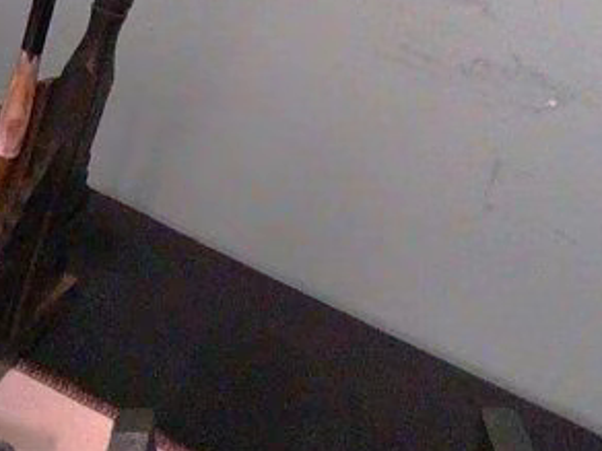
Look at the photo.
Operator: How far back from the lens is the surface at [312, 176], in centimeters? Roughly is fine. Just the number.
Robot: 44
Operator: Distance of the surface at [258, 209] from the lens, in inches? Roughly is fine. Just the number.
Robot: 18
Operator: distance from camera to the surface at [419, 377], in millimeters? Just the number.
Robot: 433
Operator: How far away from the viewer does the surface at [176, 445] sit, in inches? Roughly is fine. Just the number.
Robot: 13
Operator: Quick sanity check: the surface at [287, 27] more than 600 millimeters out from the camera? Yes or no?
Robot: No
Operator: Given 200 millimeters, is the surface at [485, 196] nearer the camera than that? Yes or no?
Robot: No
